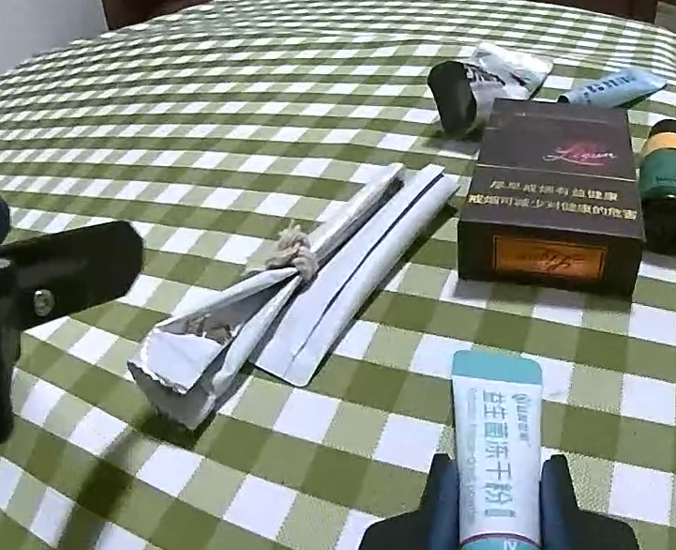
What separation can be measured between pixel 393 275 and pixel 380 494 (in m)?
0.074

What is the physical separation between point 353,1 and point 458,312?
46.8 cm

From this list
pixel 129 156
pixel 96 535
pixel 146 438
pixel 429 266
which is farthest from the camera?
pixel 129 156

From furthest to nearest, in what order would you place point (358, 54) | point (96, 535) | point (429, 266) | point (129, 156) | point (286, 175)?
point (358, 54) → point (129, 156) → point (286, 175) → point (429, 266) → point (96, 535)

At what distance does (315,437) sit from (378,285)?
0.182 ft

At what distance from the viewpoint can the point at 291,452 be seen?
13.5cm

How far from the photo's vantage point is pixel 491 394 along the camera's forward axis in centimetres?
12.9

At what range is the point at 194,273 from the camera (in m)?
0.198

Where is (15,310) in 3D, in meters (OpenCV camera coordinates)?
(-0.063, 0.005, 0.099)

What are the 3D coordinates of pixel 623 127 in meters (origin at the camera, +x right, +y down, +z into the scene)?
(0.100, -0.057, 0.189)

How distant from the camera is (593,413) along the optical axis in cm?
12.7

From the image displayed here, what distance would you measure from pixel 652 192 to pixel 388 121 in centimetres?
13.5

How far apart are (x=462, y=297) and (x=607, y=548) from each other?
0.097 m

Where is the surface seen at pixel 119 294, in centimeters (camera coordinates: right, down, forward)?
(-5.4, 0.3, 13.5)

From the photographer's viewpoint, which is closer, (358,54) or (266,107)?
(266,107)

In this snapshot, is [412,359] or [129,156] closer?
[412,359]

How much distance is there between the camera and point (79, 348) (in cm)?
17.8

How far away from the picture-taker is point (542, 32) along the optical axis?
15.88 inches

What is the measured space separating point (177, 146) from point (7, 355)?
0.219m

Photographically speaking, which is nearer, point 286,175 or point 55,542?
point 55,542

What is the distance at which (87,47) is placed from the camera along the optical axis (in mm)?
539

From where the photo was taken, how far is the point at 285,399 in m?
0.149

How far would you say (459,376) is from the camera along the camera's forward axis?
0.443 feet
